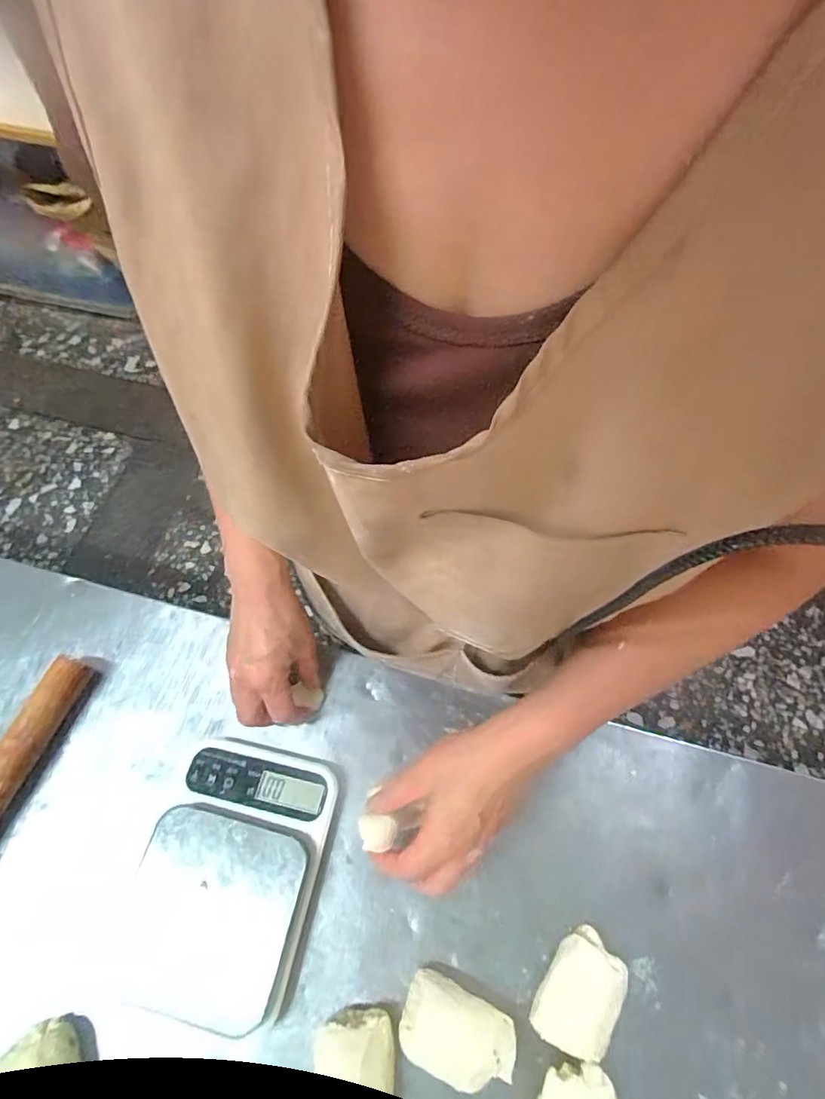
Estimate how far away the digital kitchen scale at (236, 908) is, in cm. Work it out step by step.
Edges: (265, 747), (187, 1026)
Actual size ≈ 22.2 cm
Size in the image = √((265 - 187)² + (1026 - 747)²) = 290 px
Focal length ≈ 530 px
Distance = focal length × actual size / size in the image = 530 × 22.2 / 290 = 40.6 cm
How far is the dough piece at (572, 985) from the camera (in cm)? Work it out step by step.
Edges: (594, 928), (551, 1045)
Actual size ≈ 8.9 cm
Size in the image = √((594 - 551)² + (1045 - 928)²) = 125 px
Distance = focal length × actual size / size in the image = 530 × 8.9 / 125 = 37.7 cm
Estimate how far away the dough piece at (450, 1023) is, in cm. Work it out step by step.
Edges: (404, 1004), (514, 1069)
Actual size ≈ 8.7 cm
Size in the image = √((514 - 404)² + (1069 - 1004)²) = 128 px
Distance = focal length × actual size / size in the image = 530 × 8.7 / 128 = 36.0 cm
